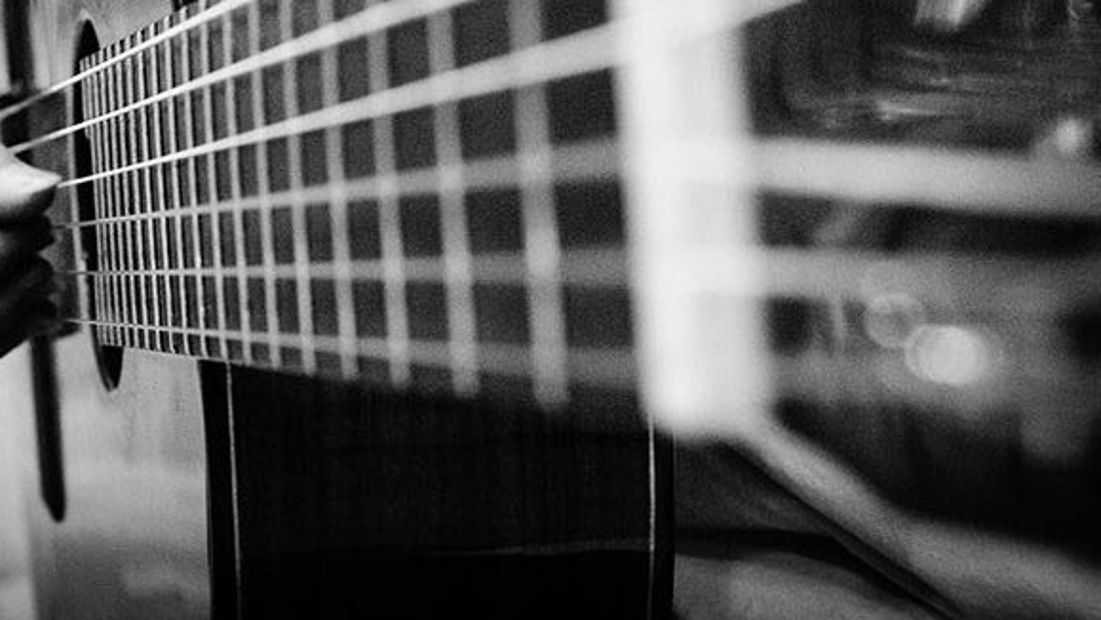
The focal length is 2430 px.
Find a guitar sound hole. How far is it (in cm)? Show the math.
Position in the image: (88, 219)
Endpoints: (84, 21), (103, 387)
Size in pixels = sqrt((103 - 84)**2 + (387 - 21)**2) = 366 px
Actual size ~ 8.1 cm
Depth = focal length * actual size / size in pixels = 2430 * 8.1 / 366 = 53.8 cm
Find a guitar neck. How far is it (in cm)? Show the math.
Position in the image: (373, 158)
Endpoints: (77, 250), (607, 90)
Size in pixels = sqrt((607 - 77)**2 + (250 - 90)**2) = 554 px
Actual size ~ 8.0 cm
Depth = focal length * actual size / size in pixels = 2430 * 8.0 / 554 = 35.1 cm
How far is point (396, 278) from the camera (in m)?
0.347
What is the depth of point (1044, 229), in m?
0.262
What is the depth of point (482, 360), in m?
0.325
